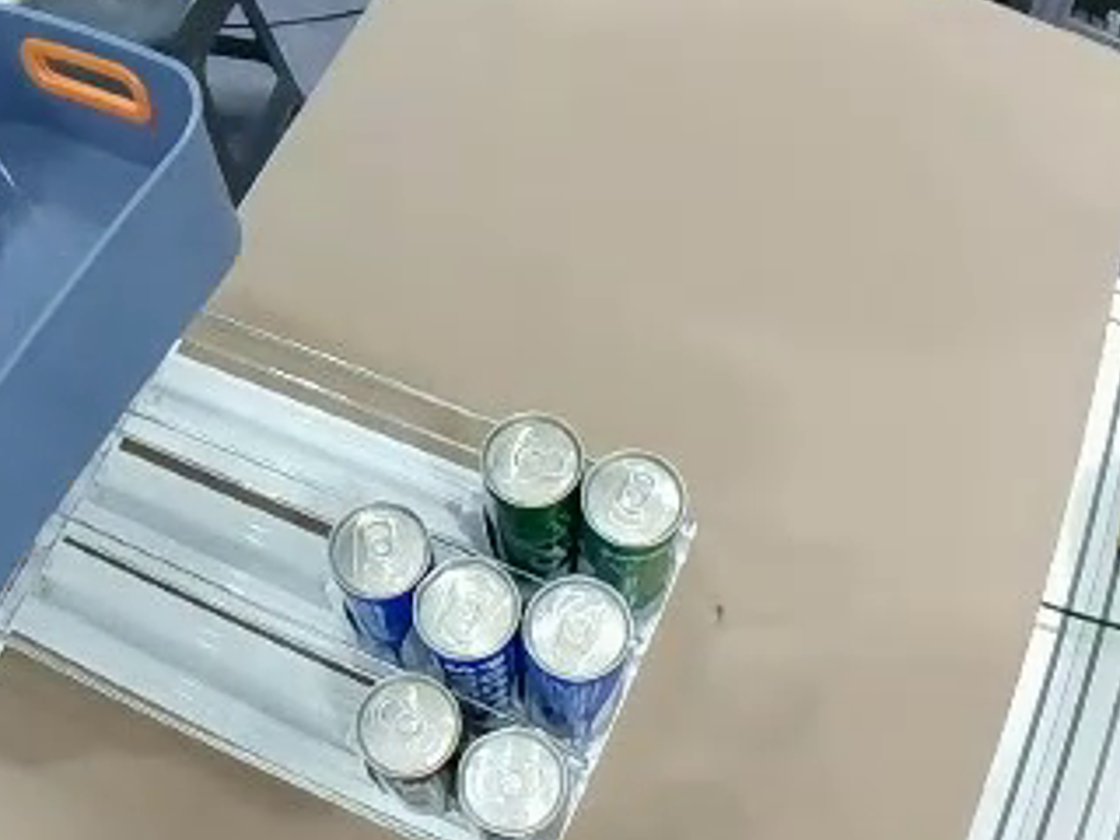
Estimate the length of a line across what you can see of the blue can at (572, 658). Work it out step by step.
Actual size ≈ 4.8 cm
Endpoints: (526, 649), (626, 669)
Size in pixels = √((626 - 526)² + (669 - 649)²) = 102 px
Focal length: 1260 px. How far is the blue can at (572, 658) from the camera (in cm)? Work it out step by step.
Depth = focal length · actual size / size in pixels = 1260 · 4.8 / 102 = 59.3 cm
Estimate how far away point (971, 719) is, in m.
0.691
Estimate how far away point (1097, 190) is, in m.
0.809
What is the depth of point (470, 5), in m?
0.915
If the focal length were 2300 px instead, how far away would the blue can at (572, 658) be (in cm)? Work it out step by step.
Depth = focal length · actual size / size in pixels = 2300 · 4.8 / 102 = 108.2 cm
